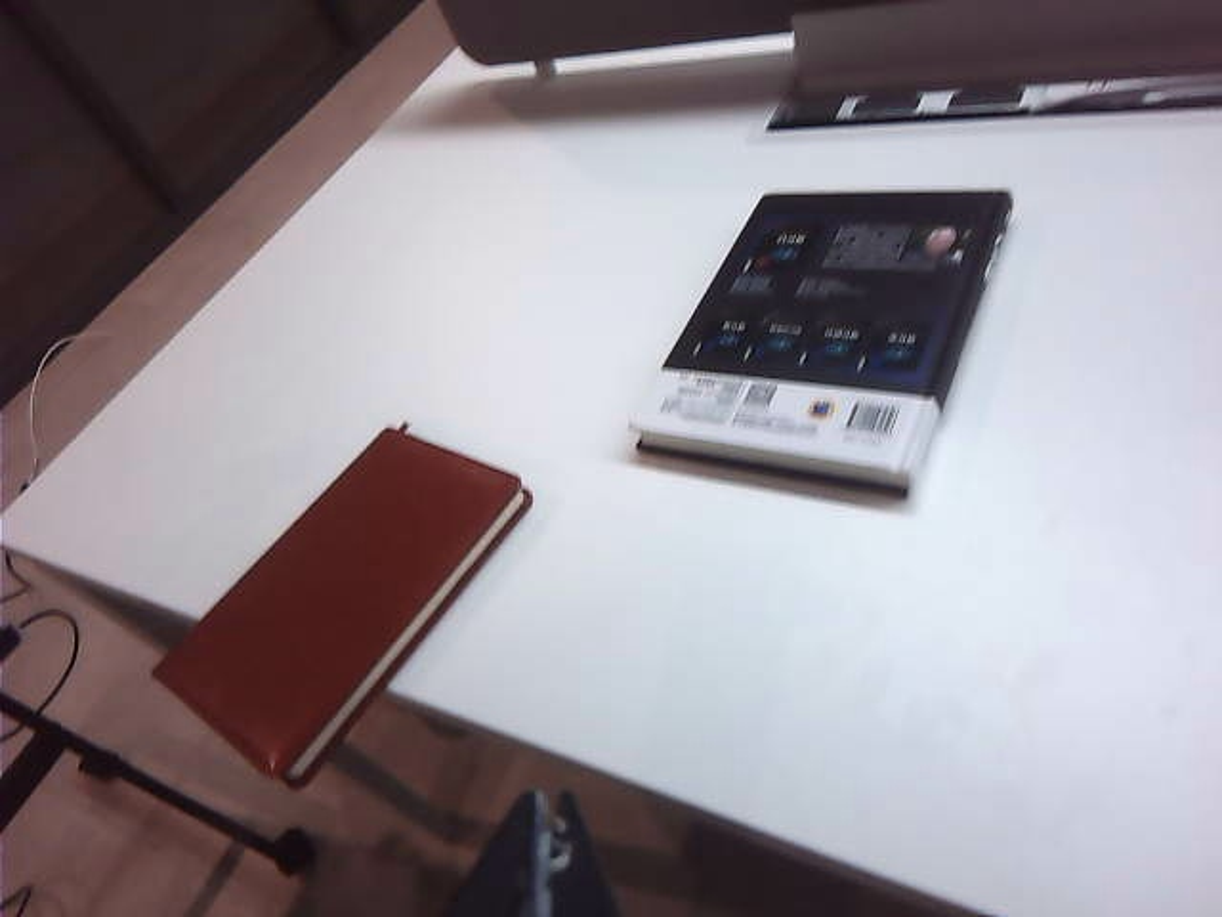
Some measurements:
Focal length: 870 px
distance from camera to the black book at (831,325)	22 inches.
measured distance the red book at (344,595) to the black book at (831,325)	14 inches.
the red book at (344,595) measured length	8 inches.
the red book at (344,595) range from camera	21 inches.
